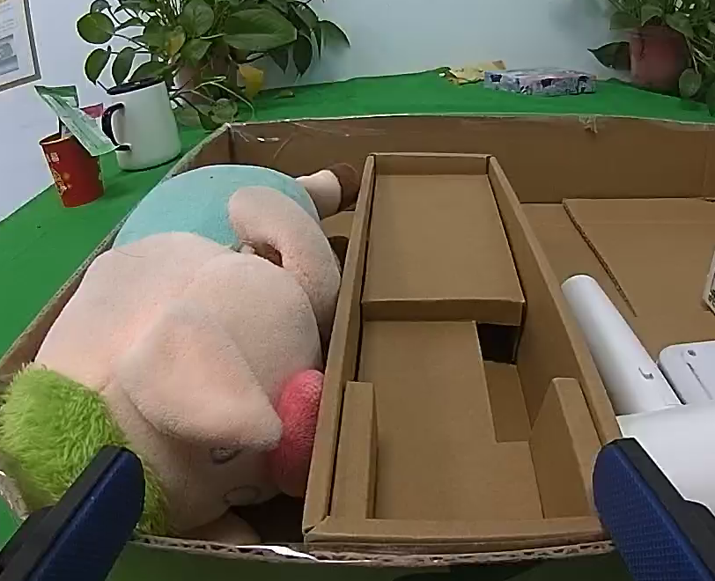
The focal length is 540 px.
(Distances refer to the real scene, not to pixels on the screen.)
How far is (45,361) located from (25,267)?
1.207 feet

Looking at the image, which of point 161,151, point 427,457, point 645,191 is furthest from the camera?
point 161,151

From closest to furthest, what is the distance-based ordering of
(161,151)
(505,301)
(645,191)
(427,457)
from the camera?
1. (427,457)
2. (505,301)
3. (645,191)
4. (161,151)

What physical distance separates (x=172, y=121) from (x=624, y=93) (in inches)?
34.67

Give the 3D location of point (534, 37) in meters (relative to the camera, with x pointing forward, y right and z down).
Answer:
(1.153, 0.427, -0.612)

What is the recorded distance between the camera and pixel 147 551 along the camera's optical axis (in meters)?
0.11

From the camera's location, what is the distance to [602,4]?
1.08 metres

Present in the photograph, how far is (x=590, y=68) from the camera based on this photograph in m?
1.17

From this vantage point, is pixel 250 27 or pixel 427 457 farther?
pixel 250 27

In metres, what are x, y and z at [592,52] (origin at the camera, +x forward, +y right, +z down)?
(1.146, 0.576, -0.586)

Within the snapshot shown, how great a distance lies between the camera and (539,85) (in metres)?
0.93

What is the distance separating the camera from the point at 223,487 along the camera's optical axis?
16.0 cm

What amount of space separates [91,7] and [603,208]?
119.1 cm

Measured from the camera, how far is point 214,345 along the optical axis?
0.492 ft

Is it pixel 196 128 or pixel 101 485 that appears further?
pixel 196 128

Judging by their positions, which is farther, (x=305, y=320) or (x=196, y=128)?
(x=196, y=128)

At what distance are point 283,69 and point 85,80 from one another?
0.50 metres

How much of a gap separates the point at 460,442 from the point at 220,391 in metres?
0.09

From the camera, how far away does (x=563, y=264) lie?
1.161ft

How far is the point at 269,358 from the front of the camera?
16.3 cm

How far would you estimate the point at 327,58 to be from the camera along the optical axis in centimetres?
121.9

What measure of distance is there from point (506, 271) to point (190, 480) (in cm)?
17.5

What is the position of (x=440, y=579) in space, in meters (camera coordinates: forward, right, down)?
(0.107, 0.018, 0.065)
